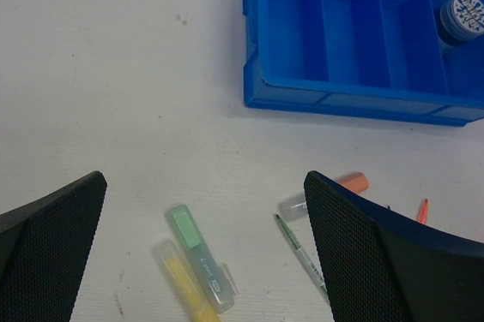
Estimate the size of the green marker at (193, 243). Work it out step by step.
Actual size ≈ 12.0 cm
Opposite edges: (175, 208), (228, 308)
Apparent size = √((228 − 175)² + (308 − 208)²) = 113 px
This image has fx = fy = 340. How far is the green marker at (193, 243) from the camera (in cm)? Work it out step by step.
Depth = focal length × actual size ÷ apparent size = 340 × 12.0 ÷ 113 = 36.1 cm
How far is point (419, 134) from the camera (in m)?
0.465
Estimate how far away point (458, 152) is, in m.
0.472
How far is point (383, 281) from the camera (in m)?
0.079
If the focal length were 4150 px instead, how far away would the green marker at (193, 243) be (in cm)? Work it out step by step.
Depth = focal length × actual size ÷ apparent size = 4150 × 12.0 ÷ 113 = 440.7 cm
